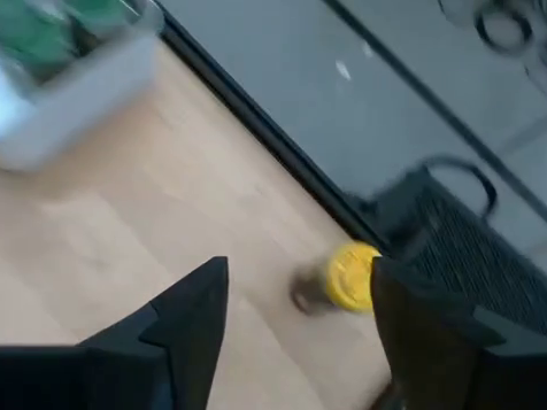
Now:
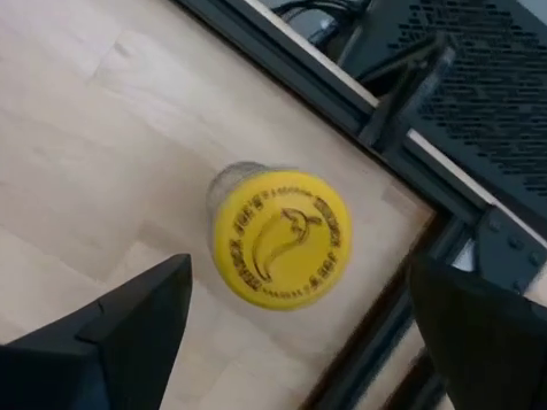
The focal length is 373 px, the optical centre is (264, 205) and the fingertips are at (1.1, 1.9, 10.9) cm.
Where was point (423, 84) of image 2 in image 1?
[414, 237]
